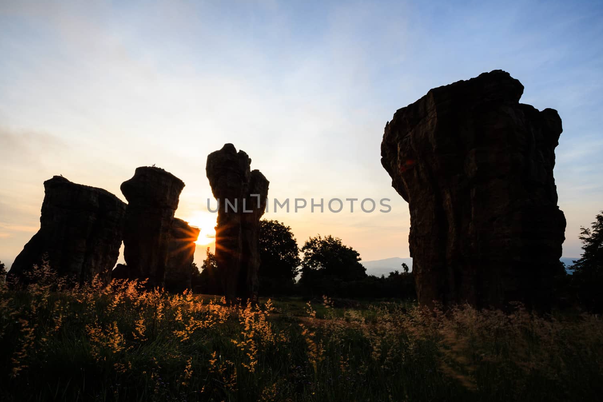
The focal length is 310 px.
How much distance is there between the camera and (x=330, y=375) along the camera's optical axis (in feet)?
13.2

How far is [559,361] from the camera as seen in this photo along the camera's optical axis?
404 cm

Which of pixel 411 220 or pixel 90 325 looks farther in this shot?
pixel 411 220

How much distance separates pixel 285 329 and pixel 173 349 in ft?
11.9

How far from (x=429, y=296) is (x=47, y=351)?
11.0 m

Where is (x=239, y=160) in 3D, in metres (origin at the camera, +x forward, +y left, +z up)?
(19.38, 3.81, 2.52)

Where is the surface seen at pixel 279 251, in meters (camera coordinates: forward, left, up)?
(43.31, 2.99, -7.07)

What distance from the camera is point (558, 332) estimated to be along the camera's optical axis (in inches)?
217

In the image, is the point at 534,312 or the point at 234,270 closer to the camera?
the point at 534,312

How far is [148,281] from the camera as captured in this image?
22.1 m

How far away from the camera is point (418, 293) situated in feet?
39.5

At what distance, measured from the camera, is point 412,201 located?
1323 cm

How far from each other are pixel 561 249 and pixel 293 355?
32.0 ft

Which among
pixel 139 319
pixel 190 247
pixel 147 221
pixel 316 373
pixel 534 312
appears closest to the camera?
pixel 316 373

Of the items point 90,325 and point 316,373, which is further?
point 90,325

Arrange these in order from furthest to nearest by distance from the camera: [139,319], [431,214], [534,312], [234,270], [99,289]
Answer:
[234,270] → [431,214] → [99,289] → [534,312] → [139,319]

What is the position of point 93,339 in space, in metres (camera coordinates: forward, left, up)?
(4.22, 2.83, -1.88)

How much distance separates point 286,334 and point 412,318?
114 inches

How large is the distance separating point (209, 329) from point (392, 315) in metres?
4.13

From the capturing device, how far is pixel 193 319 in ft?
19.5

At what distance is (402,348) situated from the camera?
540 cm

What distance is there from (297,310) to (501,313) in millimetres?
13187

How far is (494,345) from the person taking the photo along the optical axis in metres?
5.21
